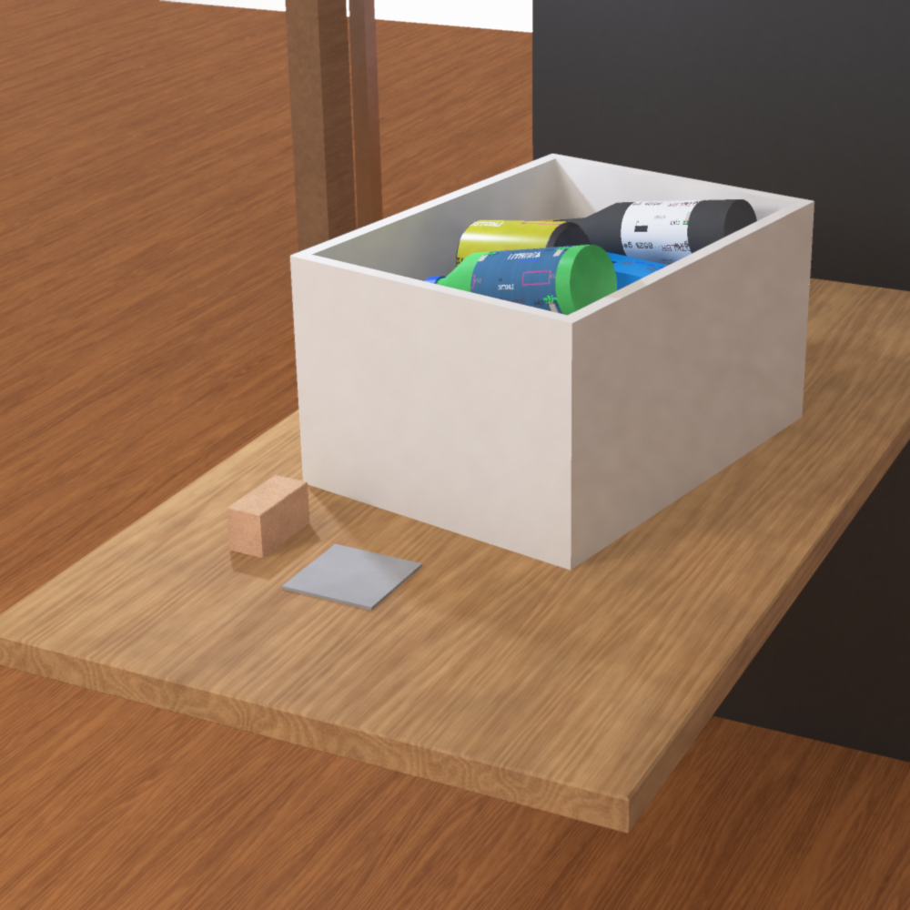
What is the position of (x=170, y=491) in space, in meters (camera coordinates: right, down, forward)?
(-0.477, 0.062, 3.274)

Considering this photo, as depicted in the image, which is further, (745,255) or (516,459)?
(745,255)

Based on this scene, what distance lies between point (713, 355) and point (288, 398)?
6.459 ft

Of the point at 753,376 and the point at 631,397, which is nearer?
the point at 631,397

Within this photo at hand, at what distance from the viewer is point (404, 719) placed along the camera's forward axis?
56.19 inches

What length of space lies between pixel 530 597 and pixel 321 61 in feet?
8.055

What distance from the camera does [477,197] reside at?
1895 mm

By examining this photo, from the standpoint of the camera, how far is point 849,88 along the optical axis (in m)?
2.193

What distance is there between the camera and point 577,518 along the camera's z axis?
5.330 feet

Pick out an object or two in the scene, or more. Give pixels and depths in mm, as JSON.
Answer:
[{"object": "box", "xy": [267, 516], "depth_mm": 1661}, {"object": "tile", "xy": [352, 577], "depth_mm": 1626}]

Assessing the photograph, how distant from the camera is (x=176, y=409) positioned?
3599 millimetres

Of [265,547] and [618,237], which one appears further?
[618,237]

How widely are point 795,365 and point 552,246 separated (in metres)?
0.295

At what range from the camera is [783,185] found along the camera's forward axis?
7.454ft

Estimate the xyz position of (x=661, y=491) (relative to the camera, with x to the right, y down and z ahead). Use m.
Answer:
(0.182, 0.033, 1.729)

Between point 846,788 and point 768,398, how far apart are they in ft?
2.533

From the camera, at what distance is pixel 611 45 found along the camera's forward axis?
2303 mm

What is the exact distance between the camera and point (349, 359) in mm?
1714
